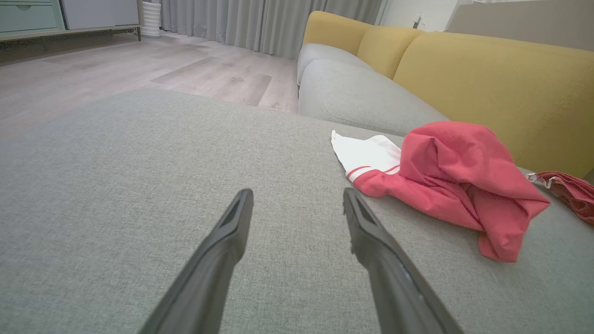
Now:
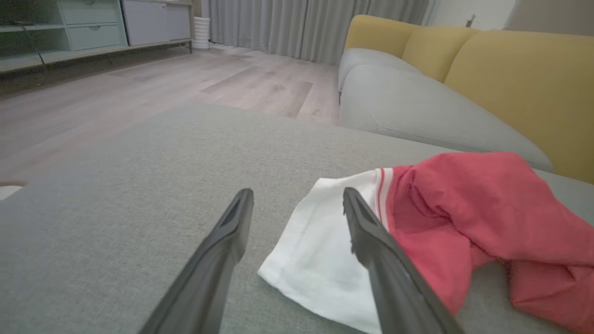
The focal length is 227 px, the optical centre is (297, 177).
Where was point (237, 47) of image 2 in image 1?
[191, 36]
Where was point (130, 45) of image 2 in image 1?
[68, 29]
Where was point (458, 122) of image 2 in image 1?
[402, 113]
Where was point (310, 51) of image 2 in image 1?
[269, 44]
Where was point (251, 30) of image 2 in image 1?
[207, 19]
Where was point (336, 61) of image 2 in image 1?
[295, 56]
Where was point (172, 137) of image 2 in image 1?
[118, 119]
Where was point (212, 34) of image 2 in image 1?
[163, 21]
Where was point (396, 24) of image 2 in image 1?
[351, 22]
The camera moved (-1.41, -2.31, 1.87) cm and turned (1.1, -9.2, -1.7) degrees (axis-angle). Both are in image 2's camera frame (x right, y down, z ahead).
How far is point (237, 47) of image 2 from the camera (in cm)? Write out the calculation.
Same point in image 1: (191, 36)
Lens distortion: small
Without the rotation = (191, 36) rotated by (-1.1, 9.2, 1.7) degrees = (237, 47)
Disparity in x = 237 - 237 = 0 px, too small to triangulate
Estimated depth: about 347.9 cm
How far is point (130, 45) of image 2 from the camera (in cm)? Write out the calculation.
Same point in image 1: (68, 29)
Lens distortion: too large to triangulate
Estimated depth: about 175.6 cm
